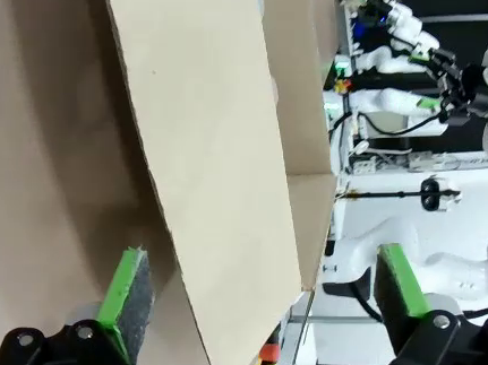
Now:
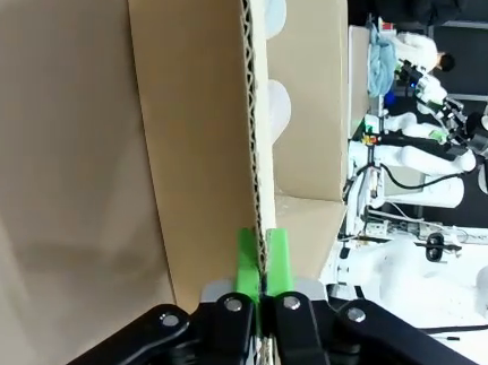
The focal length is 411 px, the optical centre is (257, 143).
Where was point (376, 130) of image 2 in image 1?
[349, 72]
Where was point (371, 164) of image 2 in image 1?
[349, 114]
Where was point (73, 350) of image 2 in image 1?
out of view
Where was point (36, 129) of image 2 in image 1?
out of view
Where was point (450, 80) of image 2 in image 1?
out of view
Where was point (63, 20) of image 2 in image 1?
out of view
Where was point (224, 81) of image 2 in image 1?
out of view
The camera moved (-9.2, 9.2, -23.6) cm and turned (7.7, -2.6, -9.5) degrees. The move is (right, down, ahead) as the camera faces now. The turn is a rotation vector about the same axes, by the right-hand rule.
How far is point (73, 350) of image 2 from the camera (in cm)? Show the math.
Same point in image 1: out of view, so can't triangulate
Depth ≈ 21.9 cm
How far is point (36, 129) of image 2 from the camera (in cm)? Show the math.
Same point in image 1: out of view, so can't triangulate
Depth ≈ 19.7 cm
